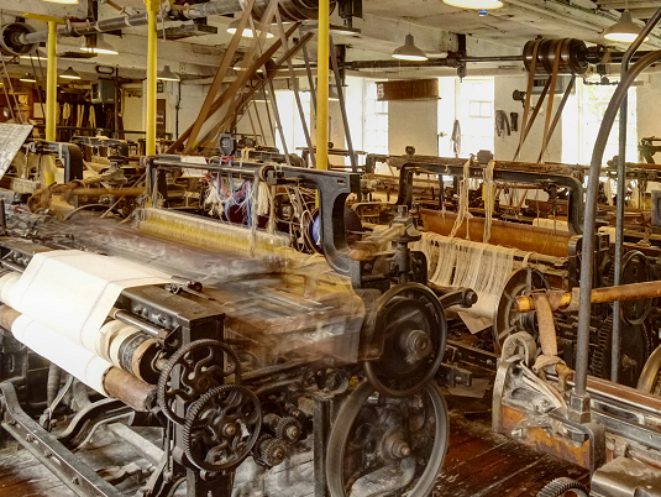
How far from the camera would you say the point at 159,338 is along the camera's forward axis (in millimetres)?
2251

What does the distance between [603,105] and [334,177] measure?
11836 millimetres

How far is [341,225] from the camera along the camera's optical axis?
9.30 ft

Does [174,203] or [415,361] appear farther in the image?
[174,203]

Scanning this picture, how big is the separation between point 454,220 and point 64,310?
402 cm

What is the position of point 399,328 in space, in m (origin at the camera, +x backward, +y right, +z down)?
(-2.78, 0.26, 0.30)

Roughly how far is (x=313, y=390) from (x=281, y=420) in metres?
0.19

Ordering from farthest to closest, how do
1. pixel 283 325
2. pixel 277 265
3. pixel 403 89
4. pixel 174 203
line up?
pixel 403 89
pixel 174 203
pixel 277 265
pixel 283 325

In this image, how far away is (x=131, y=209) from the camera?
463cm

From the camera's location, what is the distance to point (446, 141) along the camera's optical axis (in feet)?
49.0

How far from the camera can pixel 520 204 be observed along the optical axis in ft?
23.7

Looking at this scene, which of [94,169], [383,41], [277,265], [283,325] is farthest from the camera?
[383,41]

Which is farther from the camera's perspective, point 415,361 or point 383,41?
point 383,41

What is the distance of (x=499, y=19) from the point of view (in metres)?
9.83

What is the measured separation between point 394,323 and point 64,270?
1.28 m

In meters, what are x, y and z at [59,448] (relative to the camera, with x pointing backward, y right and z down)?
(-3.28, -1.20, 0.88)

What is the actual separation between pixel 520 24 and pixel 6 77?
6929 mm

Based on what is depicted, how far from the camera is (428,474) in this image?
3.10 m

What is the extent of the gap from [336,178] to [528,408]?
1.20 m

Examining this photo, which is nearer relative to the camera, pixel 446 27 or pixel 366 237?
pixel 366 237

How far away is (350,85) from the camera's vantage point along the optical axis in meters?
16.3

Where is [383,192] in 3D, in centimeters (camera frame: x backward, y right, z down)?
(-839, 60, -64)

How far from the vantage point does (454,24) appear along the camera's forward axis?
424 inches
